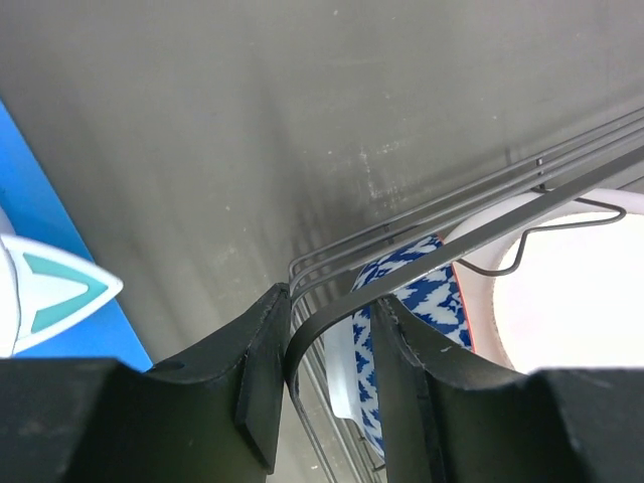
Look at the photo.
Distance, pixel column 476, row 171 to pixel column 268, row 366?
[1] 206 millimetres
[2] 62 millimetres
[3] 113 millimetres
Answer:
[1]
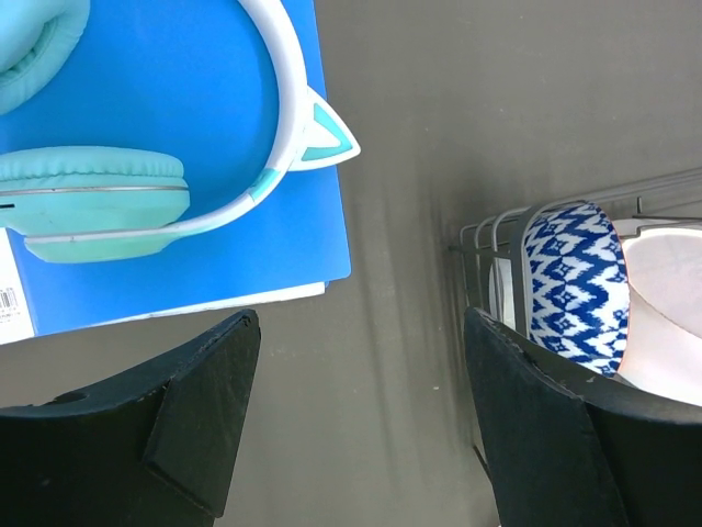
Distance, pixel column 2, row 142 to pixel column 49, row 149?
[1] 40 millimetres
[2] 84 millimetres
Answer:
[2]
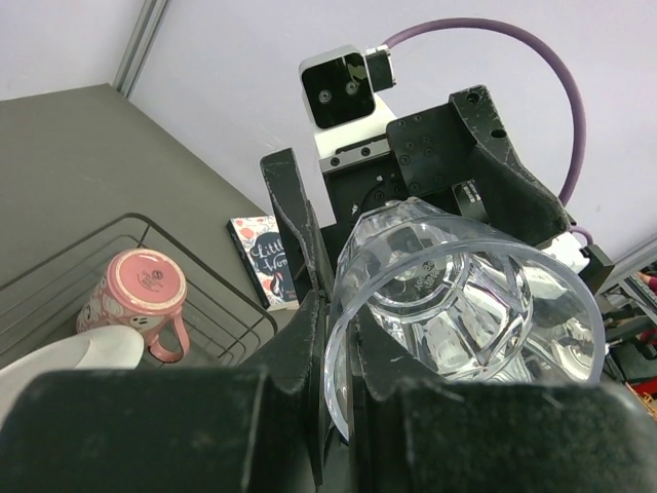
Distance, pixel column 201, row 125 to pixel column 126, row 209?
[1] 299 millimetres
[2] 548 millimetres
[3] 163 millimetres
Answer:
[1]
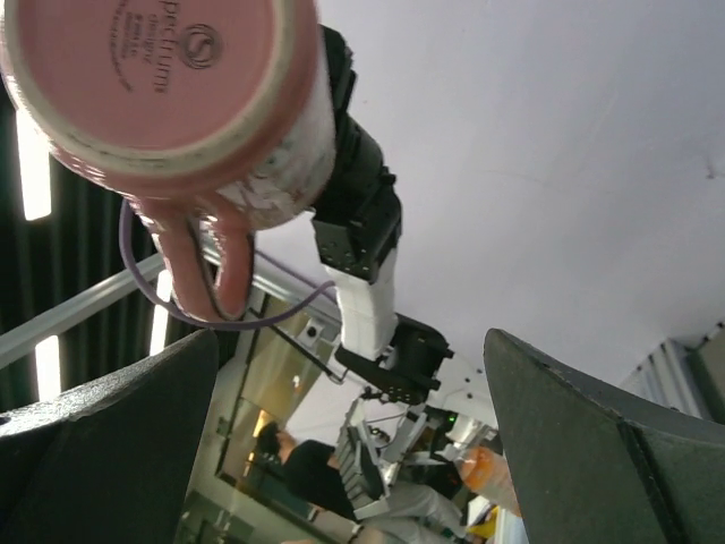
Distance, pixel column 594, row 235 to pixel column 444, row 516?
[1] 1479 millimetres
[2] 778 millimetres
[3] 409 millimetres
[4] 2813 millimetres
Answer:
[4]
